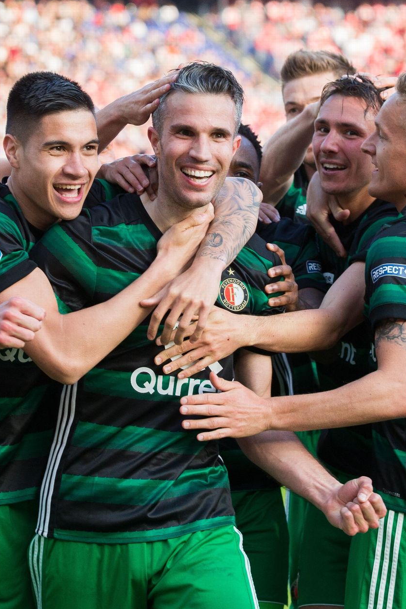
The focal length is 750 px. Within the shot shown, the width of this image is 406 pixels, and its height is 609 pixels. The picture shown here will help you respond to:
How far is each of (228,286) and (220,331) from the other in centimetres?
23

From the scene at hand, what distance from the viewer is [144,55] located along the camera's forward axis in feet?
67.9

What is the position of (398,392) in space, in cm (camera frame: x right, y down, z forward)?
(68, 31, 262)

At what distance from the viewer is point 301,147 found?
436cm

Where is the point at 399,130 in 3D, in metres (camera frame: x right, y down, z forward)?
(0.77, -0.68, 2.95)

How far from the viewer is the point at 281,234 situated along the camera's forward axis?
392 cm

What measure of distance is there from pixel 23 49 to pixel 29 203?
1845 centimetres

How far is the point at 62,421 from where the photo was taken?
2682 millimetres

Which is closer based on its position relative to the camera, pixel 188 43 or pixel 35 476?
pixel 35 476

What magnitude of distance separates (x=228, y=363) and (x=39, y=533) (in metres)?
0.92

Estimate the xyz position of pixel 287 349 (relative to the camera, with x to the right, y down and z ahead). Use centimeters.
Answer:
(34, 18, 297)

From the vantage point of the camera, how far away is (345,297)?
10.2ft

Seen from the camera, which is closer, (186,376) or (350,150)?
(186,376)

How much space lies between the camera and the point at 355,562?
286 cm

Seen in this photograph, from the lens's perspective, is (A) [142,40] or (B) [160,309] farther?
(A) [142,40]

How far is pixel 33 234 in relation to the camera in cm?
287

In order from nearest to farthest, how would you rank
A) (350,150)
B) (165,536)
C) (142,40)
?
(165,536)
(350,150)
(142,40)

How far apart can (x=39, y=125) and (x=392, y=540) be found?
2015mm

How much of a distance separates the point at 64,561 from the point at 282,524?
4.41 ft

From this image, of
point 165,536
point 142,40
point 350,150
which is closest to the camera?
point 165,536

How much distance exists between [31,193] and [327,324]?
128cm

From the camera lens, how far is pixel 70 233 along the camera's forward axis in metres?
2.68

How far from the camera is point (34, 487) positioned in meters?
2.87
